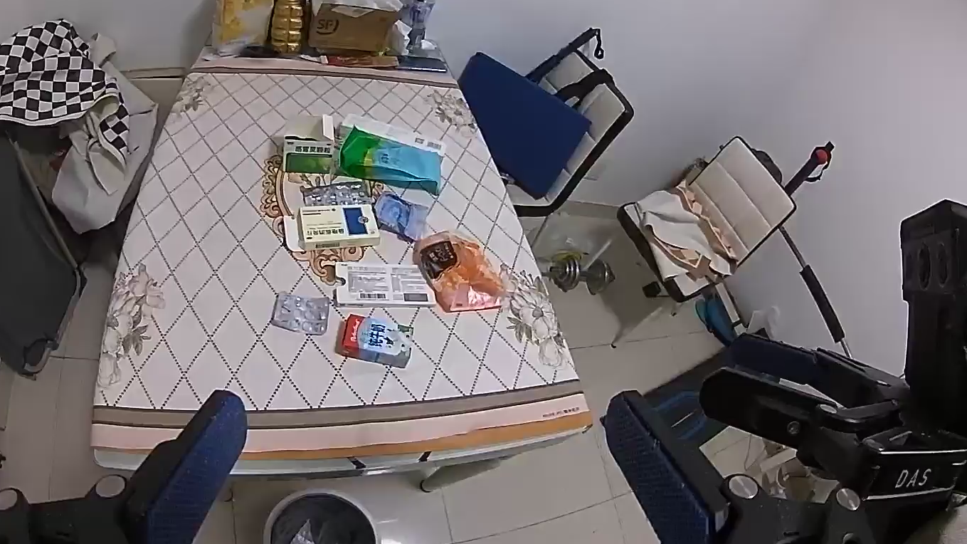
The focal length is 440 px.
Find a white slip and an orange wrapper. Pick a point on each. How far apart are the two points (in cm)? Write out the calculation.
White slip: at (384, 285), depth ≈ 50.1 cm
Orange wrapper: at (460, 271), depth ≈ 53.6 cm
Gap across the image ≈ 9.2 cm
Depth gap = 53.6 - 50.1 = 3.5 cm
Distance = sqrt(gap across the image^2 + depth gap^2) = sqrt(9.2^2 + 3.5^2) = 9.8 cm
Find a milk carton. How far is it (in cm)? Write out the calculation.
Pixel: (375, 340)
Opposite edges: (339, 332), (411, 346)
Size in pixels = sqrt((411 - 339)^2 + (346 - 332)^2) = 73 px
Actual size ≈ 7.5 cm
Depth = focal length * actual size / size in pixels = 440 * 7.5 / 73 = 45.2 cm
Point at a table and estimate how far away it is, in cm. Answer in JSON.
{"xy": [206, 225], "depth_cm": 48.8}
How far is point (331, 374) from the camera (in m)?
0.425
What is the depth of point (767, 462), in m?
1.262
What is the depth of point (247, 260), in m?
0.475
